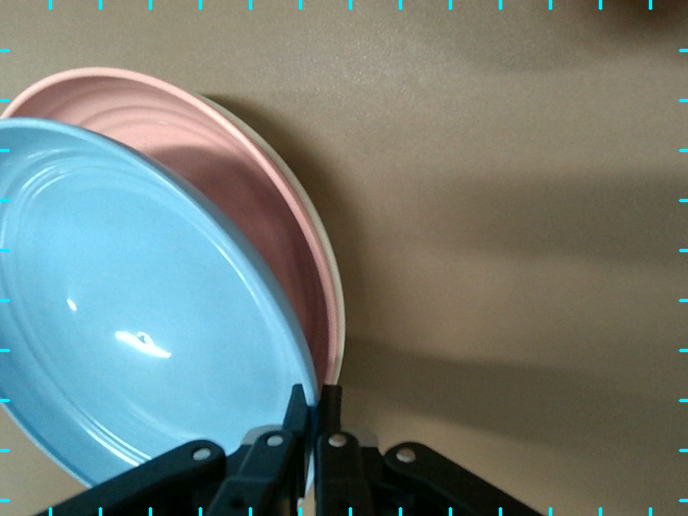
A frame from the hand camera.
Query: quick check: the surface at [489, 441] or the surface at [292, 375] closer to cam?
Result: surface at [292, 375]
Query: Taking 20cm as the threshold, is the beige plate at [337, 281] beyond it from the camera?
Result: Nope.
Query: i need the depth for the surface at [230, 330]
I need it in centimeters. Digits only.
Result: 17.1
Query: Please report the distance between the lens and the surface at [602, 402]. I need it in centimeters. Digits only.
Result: 17.2
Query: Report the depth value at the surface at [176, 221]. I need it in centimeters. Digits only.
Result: 15.6
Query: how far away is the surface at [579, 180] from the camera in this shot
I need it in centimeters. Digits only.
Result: 15.3
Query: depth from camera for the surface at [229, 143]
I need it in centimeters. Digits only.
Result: 17.5
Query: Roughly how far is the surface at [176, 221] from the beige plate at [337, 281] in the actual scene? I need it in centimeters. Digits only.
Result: 6.5
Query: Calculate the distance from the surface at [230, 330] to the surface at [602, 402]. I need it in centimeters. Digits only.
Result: 15.7
